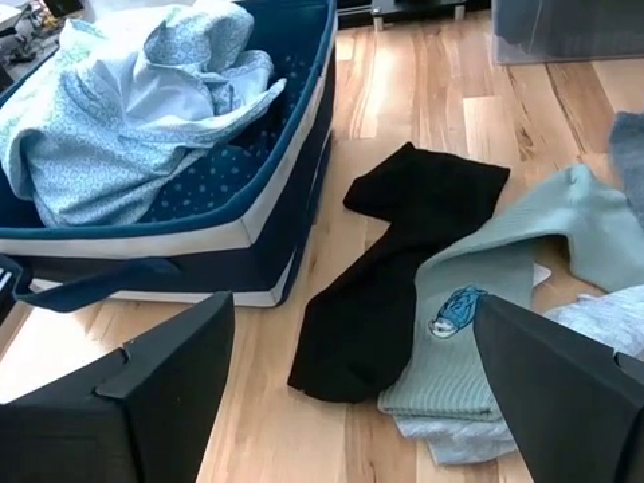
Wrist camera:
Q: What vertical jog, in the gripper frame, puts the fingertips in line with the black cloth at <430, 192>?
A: down: 0.025m
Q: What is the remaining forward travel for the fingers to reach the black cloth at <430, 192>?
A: roughly 0.253m
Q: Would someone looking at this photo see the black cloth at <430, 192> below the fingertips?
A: no
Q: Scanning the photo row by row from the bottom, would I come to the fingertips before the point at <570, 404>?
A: no
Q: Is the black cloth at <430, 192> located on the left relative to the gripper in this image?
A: no
